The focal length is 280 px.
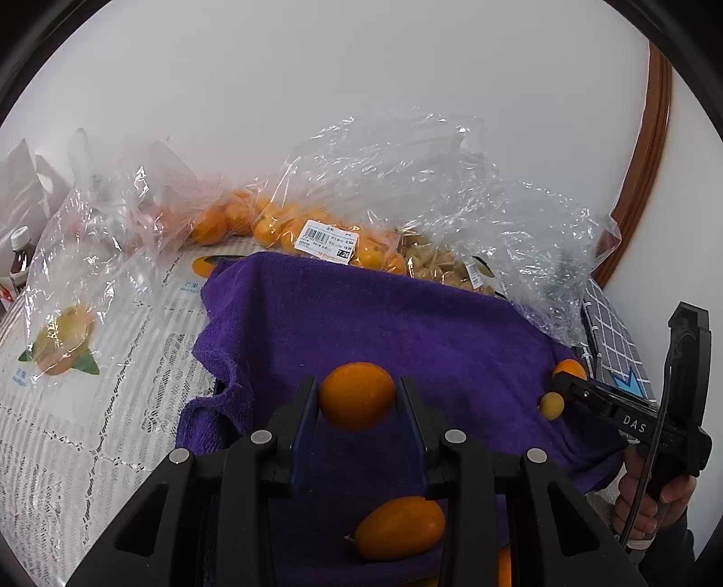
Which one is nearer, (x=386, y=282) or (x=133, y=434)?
(x=133, y=434)

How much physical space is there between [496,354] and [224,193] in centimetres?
32.7

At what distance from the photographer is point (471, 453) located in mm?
68

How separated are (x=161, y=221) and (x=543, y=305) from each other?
40.6 cm

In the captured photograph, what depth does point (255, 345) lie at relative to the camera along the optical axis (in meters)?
0.157

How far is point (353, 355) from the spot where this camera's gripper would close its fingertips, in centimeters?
6.4

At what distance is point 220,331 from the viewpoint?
135mm

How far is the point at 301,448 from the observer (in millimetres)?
79

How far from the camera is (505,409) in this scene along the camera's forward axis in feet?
0.640

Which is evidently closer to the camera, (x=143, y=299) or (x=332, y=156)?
(x=143, y=299)

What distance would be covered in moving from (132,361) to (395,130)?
1.034 ft

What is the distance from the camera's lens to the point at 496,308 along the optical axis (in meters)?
0.265

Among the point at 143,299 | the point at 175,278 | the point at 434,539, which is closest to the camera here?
the point at 434,539

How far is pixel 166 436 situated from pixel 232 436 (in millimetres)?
50

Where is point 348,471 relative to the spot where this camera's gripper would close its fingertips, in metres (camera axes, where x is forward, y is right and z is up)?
(-0.001, -0.005, -0.048)

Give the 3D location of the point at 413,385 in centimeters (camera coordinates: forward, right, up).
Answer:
(10.8, 2.2, -2.9)

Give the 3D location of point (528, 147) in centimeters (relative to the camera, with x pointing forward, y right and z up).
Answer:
(33.2, 28.0, 27.3)

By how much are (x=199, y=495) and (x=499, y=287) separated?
1.026 feet

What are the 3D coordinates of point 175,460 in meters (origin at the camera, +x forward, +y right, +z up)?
(0.061, -0.054, -0.043)

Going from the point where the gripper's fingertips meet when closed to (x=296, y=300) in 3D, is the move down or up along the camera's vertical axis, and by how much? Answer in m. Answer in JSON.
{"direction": "up", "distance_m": 0.044}

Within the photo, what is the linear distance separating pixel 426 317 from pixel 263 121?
0.998 feet

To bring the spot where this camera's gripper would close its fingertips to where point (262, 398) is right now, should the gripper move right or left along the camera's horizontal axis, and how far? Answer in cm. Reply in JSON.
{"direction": "left", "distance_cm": 5.3}

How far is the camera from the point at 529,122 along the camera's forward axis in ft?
0.990

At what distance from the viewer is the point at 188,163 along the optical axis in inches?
11.10

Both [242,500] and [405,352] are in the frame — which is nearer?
[242,500]

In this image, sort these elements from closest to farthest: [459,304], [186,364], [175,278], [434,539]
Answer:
[434,539], [186,364], [175,278], [459,304]

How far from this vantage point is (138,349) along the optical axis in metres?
0.141
